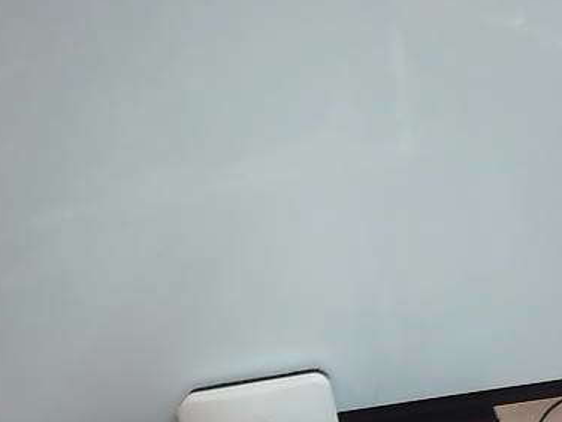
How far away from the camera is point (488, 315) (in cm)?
53.7

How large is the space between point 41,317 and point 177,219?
149 mm

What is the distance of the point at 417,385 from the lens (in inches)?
22.21

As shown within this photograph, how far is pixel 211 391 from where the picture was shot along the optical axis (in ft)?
1.872

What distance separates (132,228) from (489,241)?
11.00 inches

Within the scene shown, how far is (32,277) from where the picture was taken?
1.863 feet

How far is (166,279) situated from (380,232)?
17.6cm

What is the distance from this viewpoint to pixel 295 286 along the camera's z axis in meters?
0.546

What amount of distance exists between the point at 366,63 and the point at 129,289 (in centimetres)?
26.2

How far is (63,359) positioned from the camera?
59.1 centimetres

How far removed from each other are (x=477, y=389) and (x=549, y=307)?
0.308 feet

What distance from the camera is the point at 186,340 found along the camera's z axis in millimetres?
573

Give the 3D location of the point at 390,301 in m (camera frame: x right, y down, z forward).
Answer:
(0.089, 0.073, 0.542)

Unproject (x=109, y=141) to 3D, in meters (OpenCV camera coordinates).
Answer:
(-0.127, -0.052, 0.523)

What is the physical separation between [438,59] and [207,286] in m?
0.252

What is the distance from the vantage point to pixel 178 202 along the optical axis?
533mm

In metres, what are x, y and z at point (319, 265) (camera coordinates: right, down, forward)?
(0.030, 0.043, 0.538)

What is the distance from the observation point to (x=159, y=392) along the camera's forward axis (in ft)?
1.943
